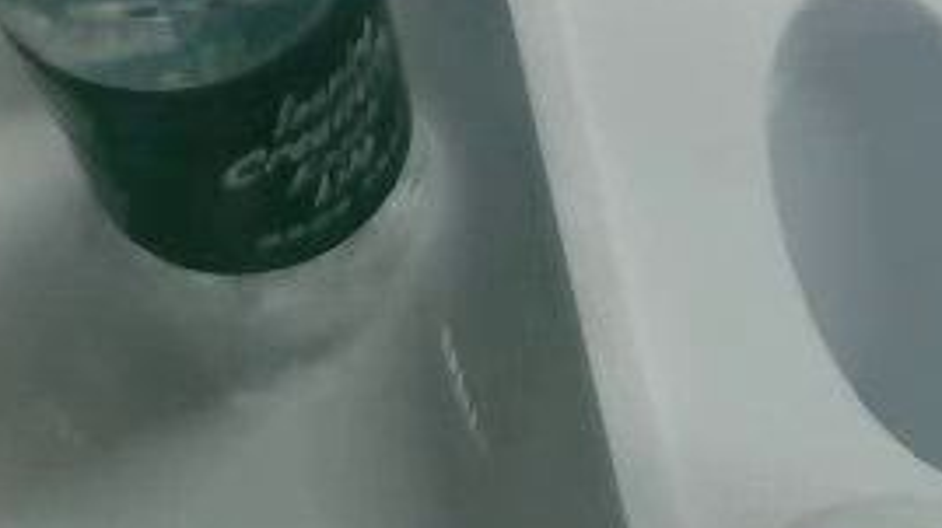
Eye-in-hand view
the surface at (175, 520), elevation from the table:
0.0 centimetres
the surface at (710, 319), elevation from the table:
7.2 centimetres
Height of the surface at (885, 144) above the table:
7.1 centimetres
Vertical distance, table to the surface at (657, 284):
7.3 centimetres
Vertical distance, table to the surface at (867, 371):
7.1 centimetres
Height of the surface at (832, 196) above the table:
7.1 centimetres
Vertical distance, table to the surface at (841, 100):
7.1 centimetres
